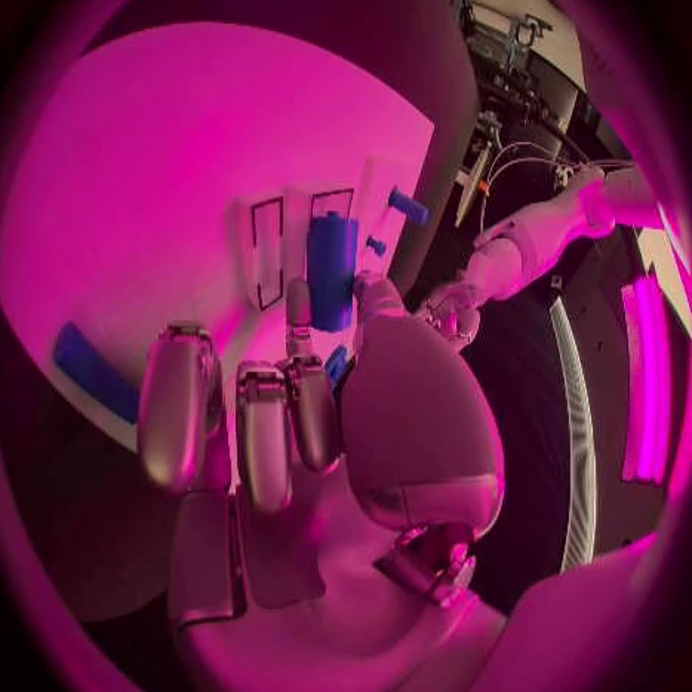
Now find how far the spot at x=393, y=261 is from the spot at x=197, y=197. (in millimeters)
Just about 338 mm.

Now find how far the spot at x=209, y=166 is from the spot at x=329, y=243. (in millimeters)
Just about 70 mm.

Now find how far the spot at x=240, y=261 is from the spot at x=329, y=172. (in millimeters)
Just about 78 mm.

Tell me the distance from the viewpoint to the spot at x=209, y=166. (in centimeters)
The camera is 6.0 cm from the spot at x=209, y=166.

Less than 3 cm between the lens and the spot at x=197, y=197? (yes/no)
no

